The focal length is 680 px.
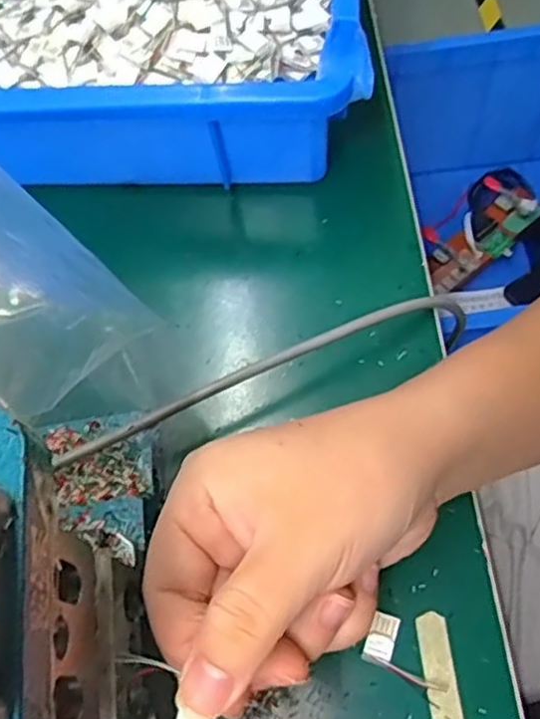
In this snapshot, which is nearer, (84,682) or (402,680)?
(84,682)

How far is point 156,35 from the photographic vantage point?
0.415 m

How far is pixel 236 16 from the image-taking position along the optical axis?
41.7 centimetres

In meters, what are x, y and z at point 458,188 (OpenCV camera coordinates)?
(0.302, -0.273, 1.079)

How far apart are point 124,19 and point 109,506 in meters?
0.304

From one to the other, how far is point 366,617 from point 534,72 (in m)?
0.852

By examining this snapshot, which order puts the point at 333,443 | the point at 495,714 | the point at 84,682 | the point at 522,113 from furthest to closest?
the point at 522,113 > the point at 495,714 > the point at 333,443 > the point at 84,682

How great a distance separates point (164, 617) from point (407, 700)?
0.117 meters

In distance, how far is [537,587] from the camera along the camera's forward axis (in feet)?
1.553

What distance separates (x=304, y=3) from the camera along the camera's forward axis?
0.430m

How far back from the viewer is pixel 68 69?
0.423 meters

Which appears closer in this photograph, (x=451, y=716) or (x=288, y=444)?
(x=288, y=444)

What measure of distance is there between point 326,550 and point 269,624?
28mm

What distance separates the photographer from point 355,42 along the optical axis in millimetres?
341

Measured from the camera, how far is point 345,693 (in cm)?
27.9

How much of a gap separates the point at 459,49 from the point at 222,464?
2.597ft

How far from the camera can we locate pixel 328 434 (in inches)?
9.23

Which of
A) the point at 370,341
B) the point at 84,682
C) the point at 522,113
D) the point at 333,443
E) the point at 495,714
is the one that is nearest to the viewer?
the point at 84,682

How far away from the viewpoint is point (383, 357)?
0.341 meters

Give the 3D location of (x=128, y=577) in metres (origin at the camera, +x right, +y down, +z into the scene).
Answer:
(-0.052, 0.080, 0.251)

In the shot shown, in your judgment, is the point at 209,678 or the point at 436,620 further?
the point at 436,620

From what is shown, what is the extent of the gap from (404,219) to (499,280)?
61.5 centimetres

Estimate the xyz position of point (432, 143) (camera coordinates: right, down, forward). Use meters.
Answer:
(0.243, -0.321, 1.006)
